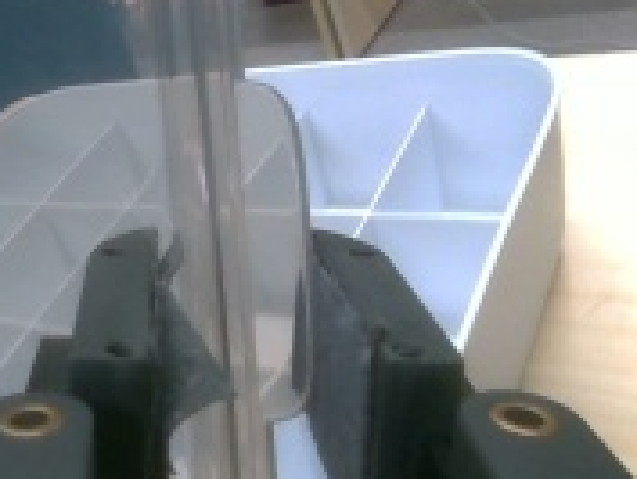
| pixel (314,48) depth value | 193.3 centimetres |
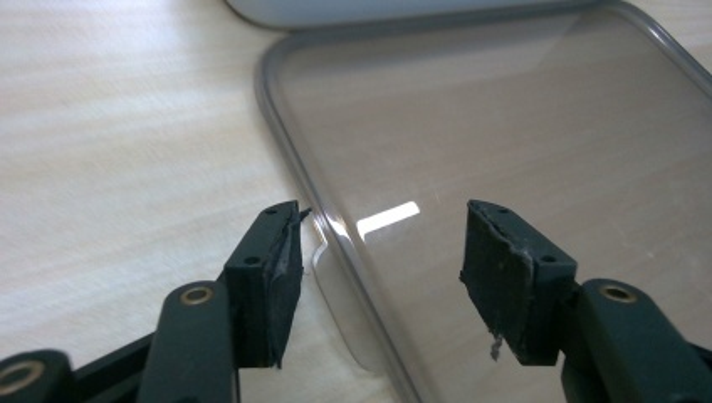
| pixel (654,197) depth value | 19.3 centimetres |
